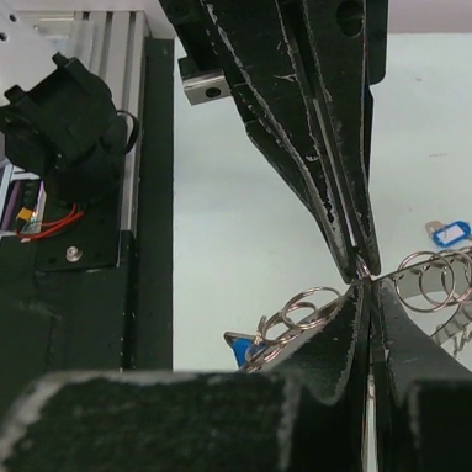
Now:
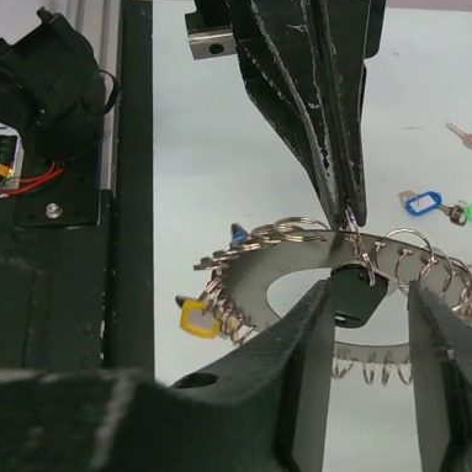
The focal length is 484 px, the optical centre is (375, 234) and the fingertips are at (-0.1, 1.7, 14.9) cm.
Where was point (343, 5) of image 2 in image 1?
[334, 48]
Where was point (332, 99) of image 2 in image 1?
[331, 149]
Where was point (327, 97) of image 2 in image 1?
[325, 148]
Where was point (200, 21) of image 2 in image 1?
[193, 66]
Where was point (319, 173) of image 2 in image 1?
[325, 226]
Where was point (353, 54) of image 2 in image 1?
[350, 100]
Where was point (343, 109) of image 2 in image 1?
[344, 158]
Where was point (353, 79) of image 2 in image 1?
[352, 126]
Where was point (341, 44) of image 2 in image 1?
[337, 90]
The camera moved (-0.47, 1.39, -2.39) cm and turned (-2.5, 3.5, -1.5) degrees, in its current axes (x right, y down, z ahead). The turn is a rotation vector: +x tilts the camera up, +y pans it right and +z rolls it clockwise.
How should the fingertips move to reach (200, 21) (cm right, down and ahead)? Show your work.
Same point in image 1: (193, 66)
Lens distortion: small
Corrected for the turn = (193, 66) rotated by (2.5, -3.5, 1.5) degrees = (160, 32)
Shift in x = 160 − 200 = -40 px
Pixels from centre = 160 − 375 = -215 px
Depth = (focal length × move right − pixels from centre × move ahead) ÷ shift = (484 × (-0.47) − (-215) × (-2.39)) ÷ (-40) = (-227.48 − 513.85) ÷ (-40) = -741.33 ÷ (-40) = 18.5 cm
Right of the camera = (x − centre x) × depth ÷ focal length = (200 − 375) × 18.5 ÷ 484 = -6.7 cm
Down from the camera = (y − centre y) × depth ÷ focal length = (21 − 234) × 18.5 ÷ 484 = -8.1 cm
From the fingertips = (right, down, depth) − fingertips = (-6.7, -8.1, 18.5) − (-0.1, 1.7, 14.9) = (-6.6, -9.8, 3.6) cm
Would closing now pinch that exact spot? no
